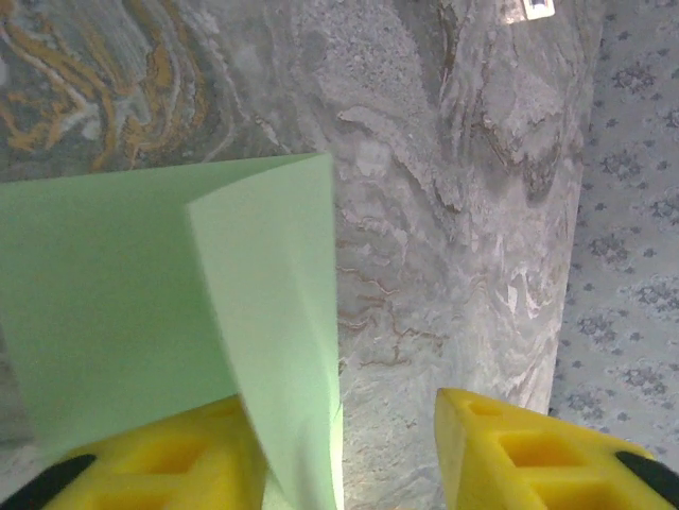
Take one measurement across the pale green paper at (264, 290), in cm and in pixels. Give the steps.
True size ≈ 7.5 cm
Endpoints: (259, 175), (273, 472)
Size in the image = √((273 − 259)² + (472 − 175)²) = 297 px
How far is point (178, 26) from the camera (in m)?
0.103
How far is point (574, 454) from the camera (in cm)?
6.4
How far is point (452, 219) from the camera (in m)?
0.240
